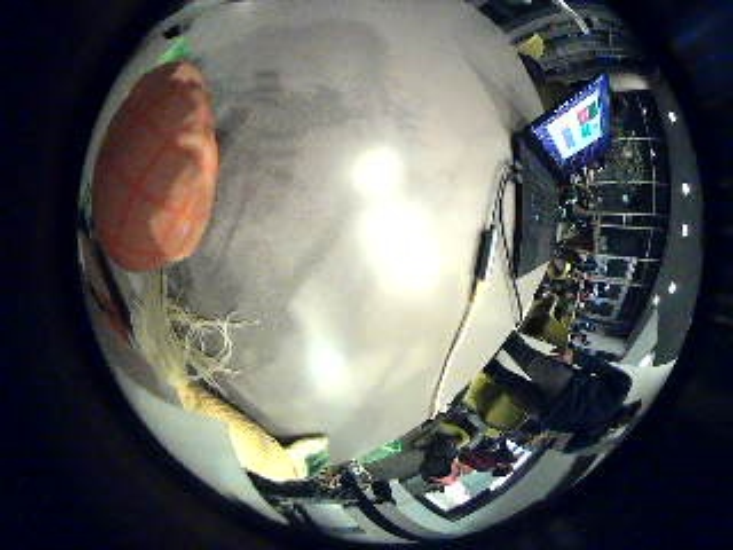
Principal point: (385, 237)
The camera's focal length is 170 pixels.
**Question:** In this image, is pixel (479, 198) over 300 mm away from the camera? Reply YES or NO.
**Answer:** NO

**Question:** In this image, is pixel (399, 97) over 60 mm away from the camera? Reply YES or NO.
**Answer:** YES

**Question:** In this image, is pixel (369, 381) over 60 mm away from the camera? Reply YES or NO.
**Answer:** YES

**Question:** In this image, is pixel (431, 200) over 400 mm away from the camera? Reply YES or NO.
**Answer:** NO

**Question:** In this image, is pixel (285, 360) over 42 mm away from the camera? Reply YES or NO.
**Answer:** YES

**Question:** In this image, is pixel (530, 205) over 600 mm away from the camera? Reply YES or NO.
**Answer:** NO

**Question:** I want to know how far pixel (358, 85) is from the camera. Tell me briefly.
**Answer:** It's roughly 119 mm from the lens.

